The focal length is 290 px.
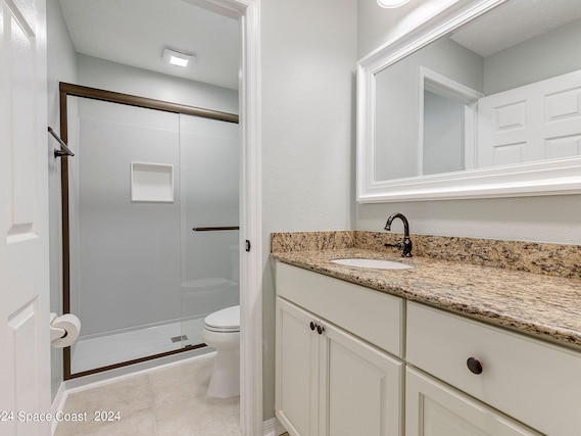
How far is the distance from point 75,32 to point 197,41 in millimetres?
831

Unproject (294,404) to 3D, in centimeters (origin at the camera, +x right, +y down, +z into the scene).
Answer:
(2, 80, 126)

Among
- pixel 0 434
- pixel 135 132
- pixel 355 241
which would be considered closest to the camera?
pixel 0 434

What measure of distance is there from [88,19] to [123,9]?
31 centimetres

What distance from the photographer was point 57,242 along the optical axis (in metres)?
1.78

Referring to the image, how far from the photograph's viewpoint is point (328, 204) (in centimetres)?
162

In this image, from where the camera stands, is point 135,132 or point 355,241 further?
point 135,132

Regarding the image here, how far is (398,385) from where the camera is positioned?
77 centimetres

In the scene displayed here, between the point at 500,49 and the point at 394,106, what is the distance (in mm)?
514

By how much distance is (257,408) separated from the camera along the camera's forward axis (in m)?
1.41

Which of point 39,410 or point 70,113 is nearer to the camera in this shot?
point 39,410

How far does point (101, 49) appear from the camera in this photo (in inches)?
93.1

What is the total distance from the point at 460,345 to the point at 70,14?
275cm

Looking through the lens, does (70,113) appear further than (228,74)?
No

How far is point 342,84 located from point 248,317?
1351 millimetres

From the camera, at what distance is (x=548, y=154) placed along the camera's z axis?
0.94 m

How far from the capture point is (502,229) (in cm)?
105

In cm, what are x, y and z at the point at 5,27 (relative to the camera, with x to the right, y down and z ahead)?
(-73, -49, 79)

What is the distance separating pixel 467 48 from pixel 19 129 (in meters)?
1.58

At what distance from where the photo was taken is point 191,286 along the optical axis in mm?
2757

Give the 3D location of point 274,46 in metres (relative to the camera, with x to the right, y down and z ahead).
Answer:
(-0.08, -0.85, 1.46)

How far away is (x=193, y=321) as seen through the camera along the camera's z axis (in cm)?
260

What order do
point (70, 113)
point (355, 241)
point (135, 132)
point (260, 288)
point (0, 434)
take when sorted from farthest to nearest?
1. point (135, 132)
2. point (70, 113)
3. point (355, 241)
4. point (260, 288)
5. point (0, 434)
